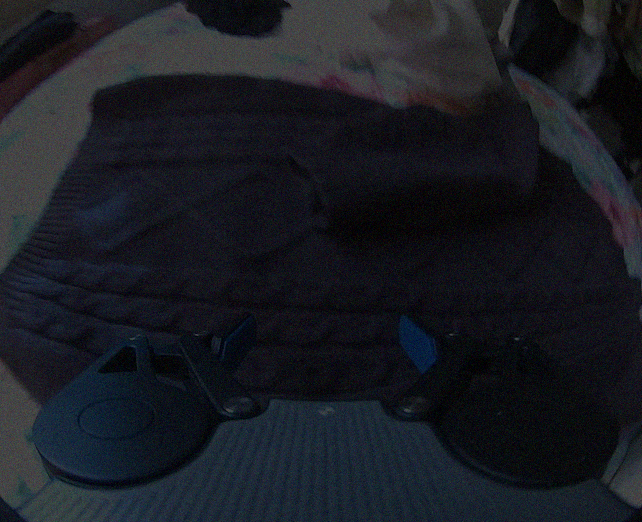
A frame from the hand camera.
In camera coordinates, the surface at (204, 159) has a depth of 25 centimetres.
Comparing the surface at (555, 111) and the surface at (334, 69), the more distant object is the surface at (555, 111).
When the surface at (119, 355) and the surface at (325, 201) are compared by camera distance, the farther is the surface at (325, 201).
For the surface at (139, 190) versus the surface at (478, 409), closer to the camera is the surface at (478, 409).
